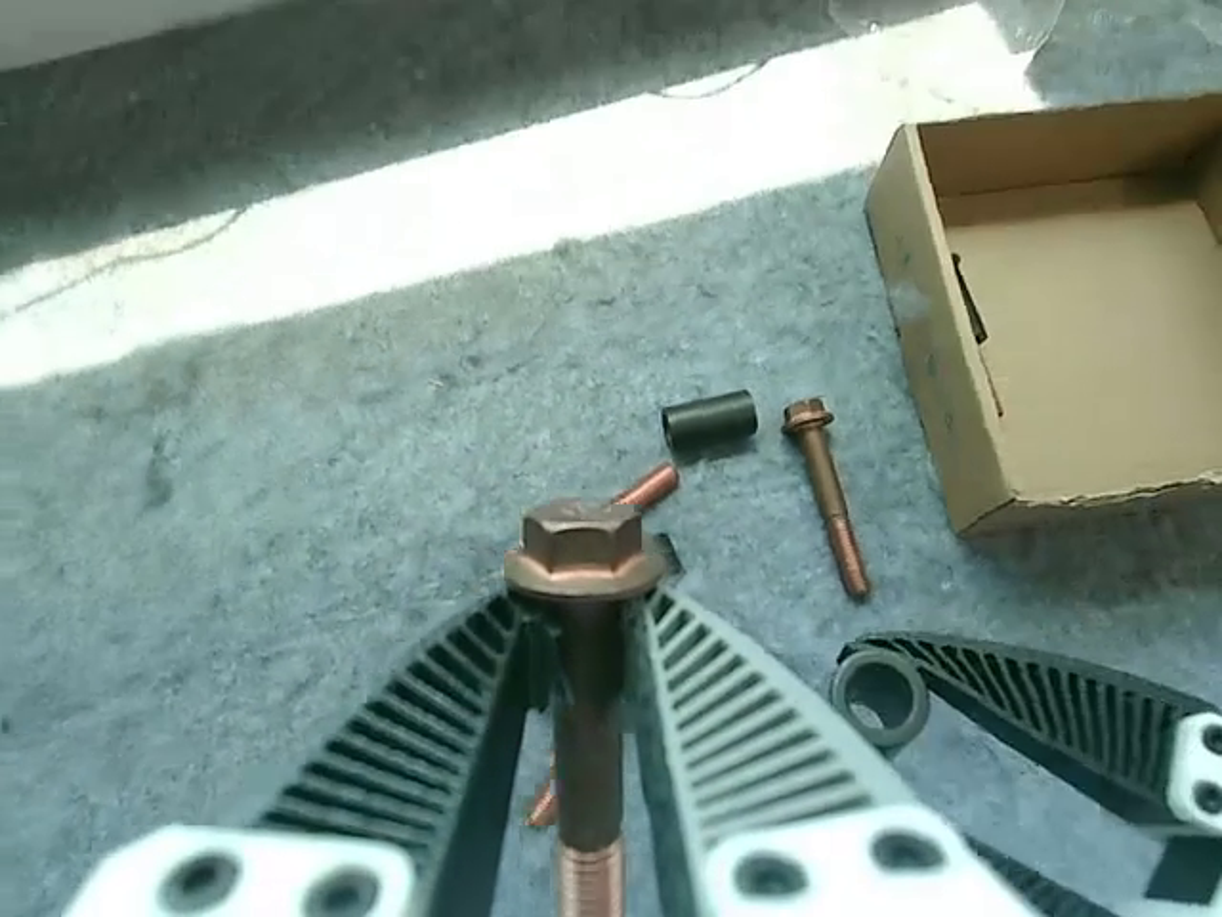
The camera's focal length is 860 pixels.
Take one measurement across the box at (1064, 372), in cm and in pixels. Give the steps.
Physical size ≈ 15.4 cm
Edges: (1040, 113), (1078, 514)
Size in the image = √((1078 - 1040)² + (514 - 113)²) = 403 px
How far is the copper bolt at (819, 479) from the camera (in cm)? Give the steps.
Physical size ≈ 7.1 cm
Edges: (803, 400), (842, 583)
Size in the image = √((842 - 803)² + (583 - 400)²) = 187 px
Depth = focal length × physical size / size in the image = 860 × 7.1 / 187 = 32.7 cm
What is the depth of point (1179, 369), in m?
0.348
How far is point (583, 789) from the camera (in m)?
0.115
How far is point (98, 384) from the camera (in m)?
0.353
